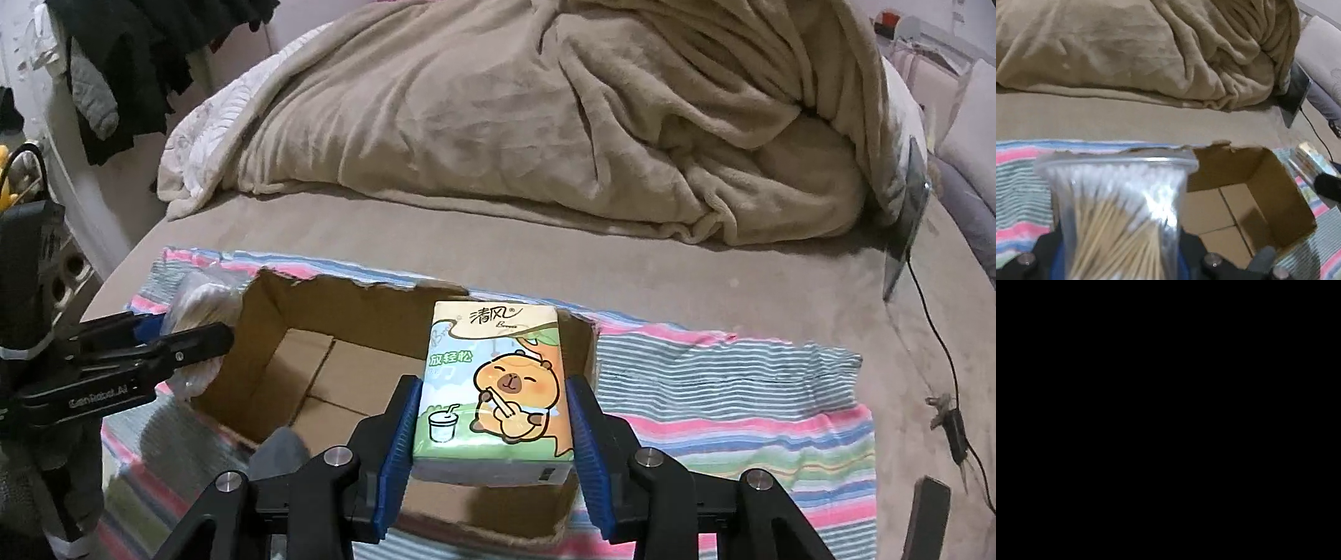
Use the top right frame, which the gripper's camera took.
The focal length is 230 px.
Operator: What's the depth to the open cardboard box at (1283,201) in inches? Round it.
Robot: About 10in.
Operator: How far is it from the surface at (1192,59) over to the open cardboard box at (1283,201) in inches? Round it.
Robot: About 11in.
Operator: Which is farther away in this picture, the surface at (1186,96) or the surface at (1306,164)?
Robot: The surface at (1186,96).
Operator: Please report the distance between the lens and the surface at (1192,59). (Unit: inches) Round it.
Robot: About 16in.
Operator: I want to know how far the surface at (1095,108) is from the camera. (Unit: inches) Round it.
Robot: About 14in.
